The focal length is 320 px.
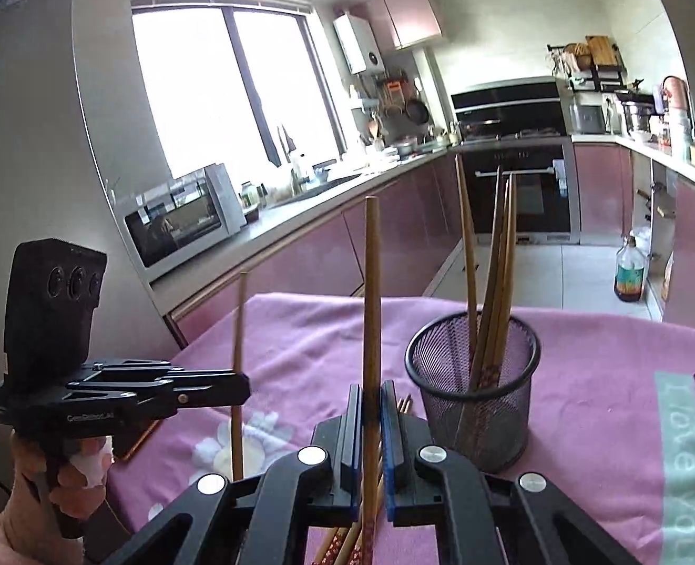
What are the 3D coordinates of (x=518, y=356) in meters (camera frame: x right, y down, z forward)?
(0.115, 0.048, 0.191)

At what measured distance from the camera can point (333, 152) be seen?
7.603 feet

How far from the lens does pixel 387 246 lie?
1447mm

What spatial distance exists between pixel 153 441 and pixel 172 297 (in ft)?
1.336

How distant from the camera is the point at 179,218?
84.6 centimetres

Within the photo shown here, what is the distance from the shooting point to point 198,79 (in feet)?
4.391

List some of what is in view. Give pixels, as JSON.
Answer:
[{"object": "black mesh cup", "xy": [507, 423]}]

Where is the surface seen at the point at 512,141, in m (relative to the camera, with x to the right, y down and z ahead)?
(1.099, -0.995, 1.846)

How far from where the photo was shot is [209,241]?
921 mm

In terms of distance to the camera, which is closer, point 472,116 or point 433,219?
point 433,219

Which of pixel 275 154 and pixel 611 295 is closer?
pixel 611 295

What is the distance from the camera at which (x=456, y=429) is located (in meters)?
0.181

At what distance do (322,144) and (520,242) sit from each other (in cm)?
163.5

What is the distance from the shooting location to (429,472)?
0.214 feet

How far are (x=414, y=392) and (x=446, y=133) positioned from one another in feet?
8.594

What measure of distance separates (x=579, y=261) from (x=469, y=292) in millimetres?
2051

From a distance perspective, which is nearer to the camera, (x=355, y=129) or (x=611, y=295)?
(x=611, y=295)

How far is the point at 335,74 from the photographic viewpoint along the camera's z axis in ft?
6.797
